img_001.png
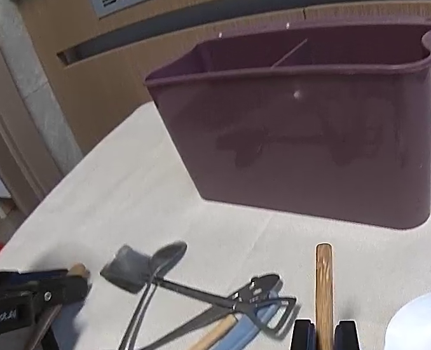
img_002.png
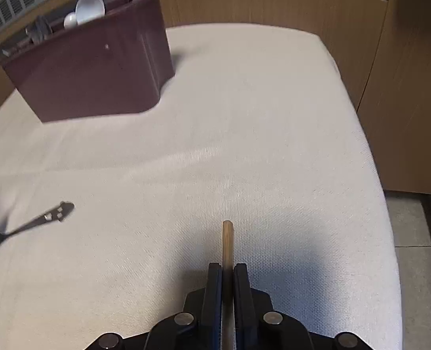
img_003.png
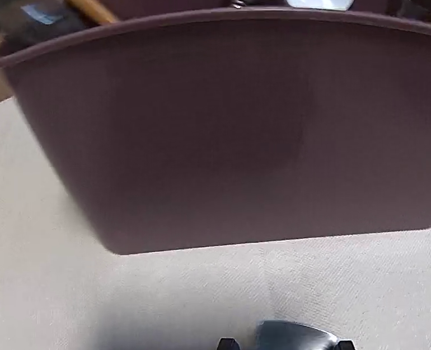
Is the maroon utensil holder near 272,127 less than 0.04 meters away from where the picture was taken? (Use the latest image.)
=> no
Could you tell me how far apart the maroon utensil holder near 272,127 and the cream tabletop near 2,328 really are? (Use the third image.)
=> They're about 0.152 meters apart.
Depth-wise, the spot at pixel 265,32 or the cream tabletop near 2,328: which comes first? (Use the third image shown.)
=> The spot at pixel 265,32, by the look of it.
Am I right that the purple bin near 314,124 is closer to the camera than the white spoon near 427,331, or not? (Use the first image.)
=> no
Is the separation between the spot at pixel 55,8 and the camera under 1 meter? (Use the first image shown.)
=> yes
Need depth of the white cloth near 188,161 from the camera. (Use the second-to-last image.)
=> Close to 0.174 meters.
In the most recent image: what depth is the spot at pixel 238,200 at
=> Estimated at 0.132 meters.
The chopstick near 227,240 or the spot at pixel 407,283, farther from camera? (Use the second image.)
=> Farther: the spot at pixel 407,283
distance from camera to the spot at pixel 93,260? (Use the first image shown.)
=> Its depth is about 0.301 meters.
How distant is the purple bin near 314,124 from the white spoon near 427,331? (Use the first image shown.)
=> About 0.120 meters.
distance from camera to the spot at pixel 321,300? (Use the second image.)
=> Roughly 0.109 meters.
